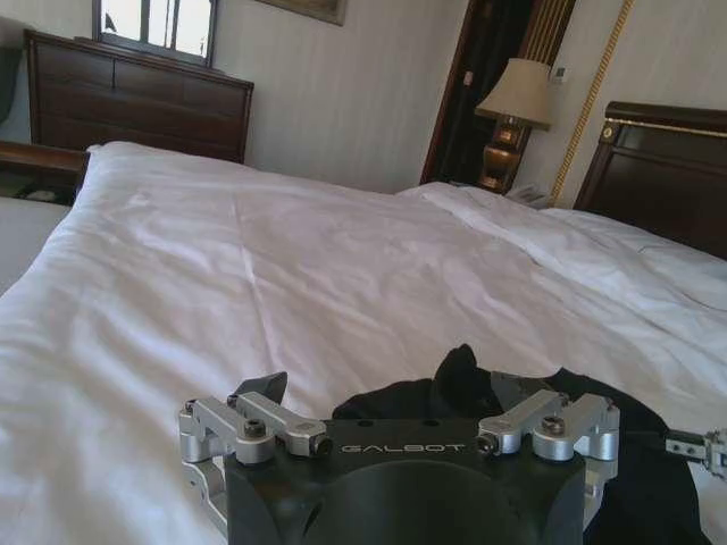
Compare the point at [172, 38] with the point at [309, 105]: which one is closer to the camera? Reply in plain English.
Comparing the point at [172, 38] and the point at [309, 105], the smaller distance from the camera belongs to the point at [172, 38].
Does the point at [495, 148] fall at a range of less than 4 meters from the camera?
Yes.
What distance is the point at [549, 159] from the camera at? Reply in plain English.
The camera is separated from the point at [549, 159] by 2.55 meters.
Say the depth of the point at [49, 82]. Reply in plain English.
From where the picture was taken, the point at [49, 82] is about 2.38 meters away.
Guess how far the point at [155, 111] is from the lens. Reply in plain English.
The camera sees the point at [155, 111] at a depth of 2.60 meters.
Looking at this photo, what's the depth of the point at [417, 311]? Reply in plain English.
Along the camera's viewing axis, the point at [417, 311] is 0.72 meters out.
